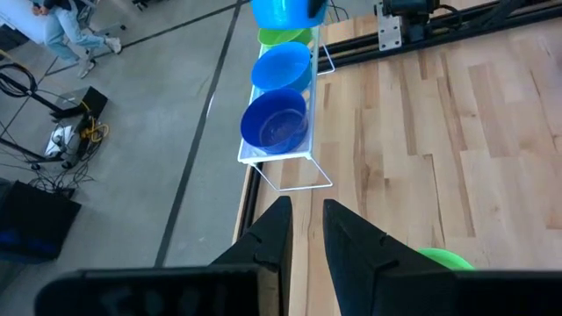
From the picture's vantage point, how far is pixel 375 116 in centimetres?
61.5

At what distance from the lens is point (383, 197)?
0.53m

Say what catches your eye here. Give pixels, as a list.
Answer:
- white wire rack [290, 180]

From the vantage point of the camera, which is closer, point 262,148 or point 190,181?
point 262,148

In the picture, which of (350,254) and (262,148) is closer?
(350,254)

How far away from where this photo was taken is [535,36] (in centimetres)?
55.3

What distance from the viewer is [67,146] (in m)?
2.67

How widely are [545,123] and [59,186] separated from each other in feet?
10.77

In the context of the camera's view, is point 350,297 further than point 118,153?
No

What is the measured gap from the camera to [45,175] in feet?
9.06

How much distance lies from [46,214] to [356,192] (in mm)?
2514

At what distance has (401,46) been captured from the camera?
25.87 inches

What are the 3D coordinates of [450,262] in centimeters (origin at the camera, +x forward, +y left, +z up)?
(40.6, -24.0, -14.6)

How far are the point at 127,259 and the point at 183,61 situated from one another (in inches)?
76.30

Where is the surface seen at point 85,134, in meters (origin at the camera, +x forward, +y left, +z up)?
(2.828, 1.985, 0.261)

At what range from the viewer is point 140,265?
1779 millimetres

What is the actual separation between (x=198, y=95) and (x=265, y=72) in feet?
6.71

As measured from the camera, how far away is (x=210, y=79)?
2486 millimetres
